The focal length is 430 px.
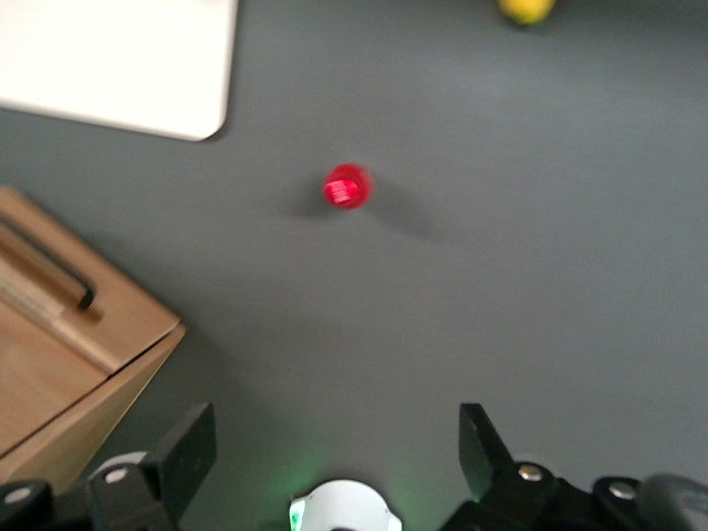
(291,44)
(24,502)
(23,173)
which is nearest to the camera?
(24,502)

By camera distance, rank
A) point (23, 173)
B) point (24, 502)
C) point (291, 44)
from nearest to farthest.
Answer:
1. point (24, 502)
2. point (291, 44)
3. point (23, 173)

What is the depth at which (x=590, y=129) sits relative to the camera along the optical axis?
0.563 metres

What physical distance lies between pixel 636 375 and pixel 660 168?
1.018ft

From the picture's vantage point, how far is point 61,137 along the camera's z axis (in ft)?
1.941

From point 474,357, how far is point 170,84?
581 mm

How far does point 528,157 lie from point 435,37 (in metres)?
0.200

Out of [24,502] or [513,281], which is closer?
[24,502]

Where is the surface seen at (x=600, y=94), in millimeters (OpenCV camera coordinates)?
(315, -224, 552)

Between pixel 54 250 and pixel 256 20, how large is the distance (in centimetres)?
40.6

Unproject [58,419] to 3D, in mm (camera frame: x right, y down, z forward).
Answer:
(-292, 149, 409)

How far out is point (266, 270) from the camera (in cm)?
62.9

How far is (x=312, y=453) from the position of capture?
27.79 inches

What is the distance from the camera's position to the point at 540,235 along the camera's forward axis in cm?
60.0

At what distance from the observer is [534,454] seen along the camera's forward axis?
27.17 inches

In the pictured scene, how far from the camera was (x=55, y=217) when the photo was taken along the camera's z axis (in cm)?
62.0

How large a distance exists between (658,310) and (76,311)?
0.789 metres

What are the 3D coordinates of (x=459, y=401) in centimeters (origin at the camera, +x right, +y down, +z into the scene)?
(15.8, 21.3, 67.1)

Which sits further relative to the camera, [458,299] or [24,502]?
[458,299]

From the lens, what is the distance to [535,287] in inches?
24.39

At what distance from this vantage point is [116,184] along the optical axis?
1.986ft

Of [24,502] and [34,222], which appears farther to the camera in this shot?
[34,222]

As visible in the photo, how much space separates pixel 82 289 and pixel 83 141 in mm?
222
